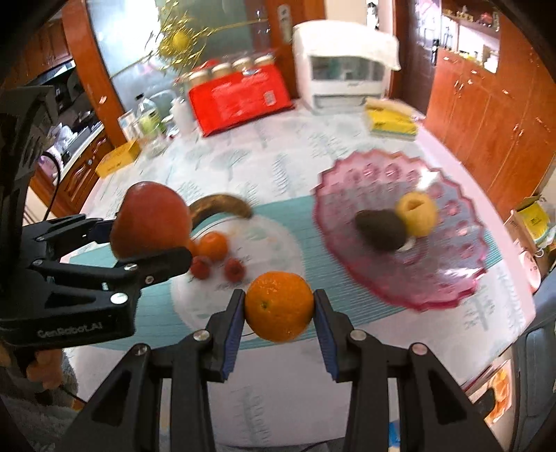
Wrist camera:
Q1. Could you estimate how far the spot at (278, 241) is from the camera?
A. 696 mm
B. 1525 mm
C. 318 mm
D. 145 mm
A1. C.

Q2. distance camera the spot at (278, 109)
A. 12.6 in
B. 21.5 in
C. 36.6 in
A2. B.

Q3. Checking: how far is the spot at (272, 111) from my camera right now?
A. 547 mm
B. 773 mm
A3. A.

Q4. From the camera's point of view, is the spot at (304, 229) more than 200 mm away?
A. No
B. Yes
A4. B.

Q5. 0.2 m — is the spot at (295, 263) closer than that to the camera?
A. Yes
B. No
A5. B.

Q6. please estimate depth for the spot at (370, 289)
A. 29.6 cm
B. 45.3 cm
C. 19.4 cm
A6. C.

